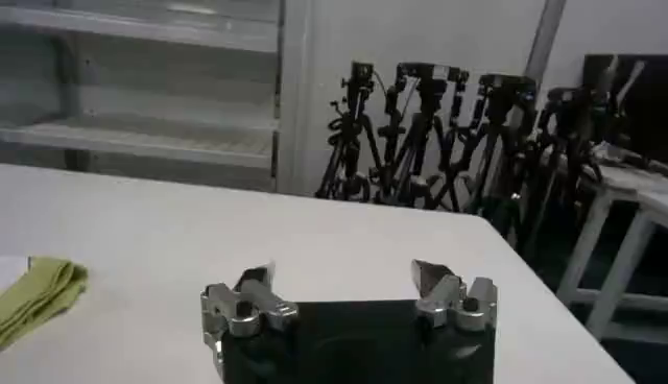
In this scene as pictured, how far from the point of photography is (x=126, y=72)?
139.5 centimetres

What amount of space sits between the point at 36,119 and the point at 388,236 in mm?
1437

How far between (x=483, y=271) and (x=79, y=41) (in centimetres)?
166.6

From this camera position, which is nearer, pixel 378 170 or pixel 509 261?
pixel 509 261

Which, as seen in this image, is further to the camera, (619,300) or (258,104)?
(258,104)

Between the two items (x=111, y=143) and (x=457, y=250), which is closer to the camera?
(x=457, y=250)

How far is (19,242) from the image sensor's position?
0.445 meters

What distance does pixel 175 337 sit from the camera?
33.1cm

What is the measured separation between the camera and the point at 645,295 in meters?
1.493

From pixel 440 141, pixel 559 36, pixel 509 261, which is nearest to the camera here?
pixel 509 261

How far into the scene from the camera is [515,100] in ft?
3.939

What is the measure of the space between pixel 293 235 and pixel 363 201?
74.5 cm

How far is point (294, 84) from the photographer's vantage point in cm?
138.0

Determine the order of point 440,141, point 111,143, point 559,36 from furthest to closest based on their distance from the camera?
point 559,36
point 440,141
point 111,143

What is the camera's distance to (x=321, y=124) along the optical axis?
5.280 ft

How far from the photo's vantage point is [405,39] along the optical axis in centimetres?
152.3

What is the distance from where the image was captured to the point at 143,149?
112.6 cm

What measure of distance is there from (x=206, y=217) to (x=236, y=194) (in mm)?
116

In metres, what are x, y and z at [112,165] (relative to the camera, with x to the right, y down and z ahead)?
(-0.986, -0.146, 1.496)

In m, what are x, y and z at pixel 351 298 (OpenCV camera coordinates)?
(0.016, 0.120, 0.417)

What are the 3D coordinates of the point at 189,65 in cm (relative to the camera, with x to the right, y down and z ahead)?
(-60.1, -53.9, 138.8)

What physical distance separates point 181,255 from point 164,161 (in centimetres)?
119.4

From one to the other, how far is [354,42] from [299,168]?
618 millimetres
